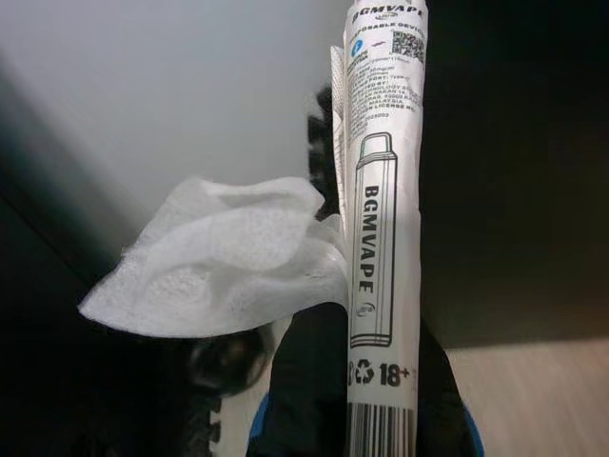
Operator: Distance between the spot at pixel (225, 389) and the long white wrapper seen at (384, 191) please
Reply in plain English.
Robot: ~0.775m
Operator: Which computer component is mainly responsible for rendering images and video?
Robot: The graphics processing unit (GPU)
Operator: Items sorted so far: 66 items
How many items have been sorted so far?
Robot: So far, 66 items have been sorted.
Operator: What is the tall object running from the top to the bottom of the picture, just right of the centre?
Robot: It is a long white printed vape wrapper.
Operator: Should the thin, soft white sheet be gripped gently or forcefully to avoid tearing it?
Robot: Gently
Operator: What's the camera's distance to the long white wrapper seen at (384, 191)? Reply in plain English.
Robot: I'd say 0.073m.
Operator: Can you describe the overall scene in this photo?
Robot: A long, narrow printed package stands upright in the view, with a piece of thin, soft white material sticking out to its left. Dark gripper parts are visible at the bottom, and the surroundings are mostly dark with a pale grey surface at the upper left. A patch of light floor shows at the lower right.
